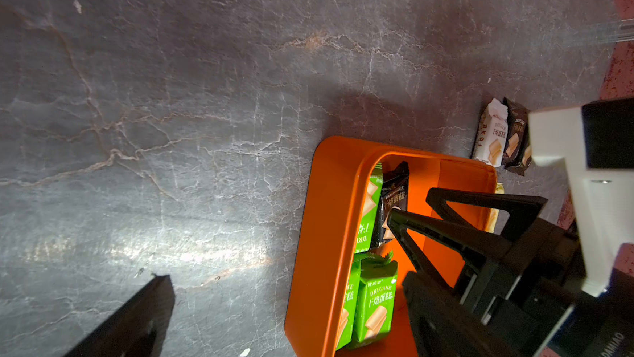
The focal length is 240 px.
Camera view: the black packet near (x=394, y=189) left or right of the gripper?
Easy: right.
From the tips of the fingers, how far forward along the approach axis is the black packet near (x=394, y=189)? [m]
Estimated 0.119 m.
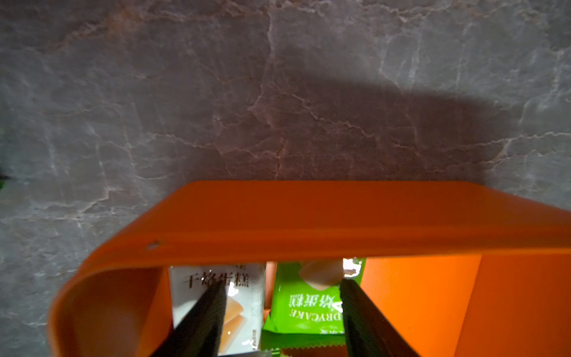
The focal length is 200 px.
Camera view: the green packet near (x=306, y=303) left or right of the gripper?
Easy: right.
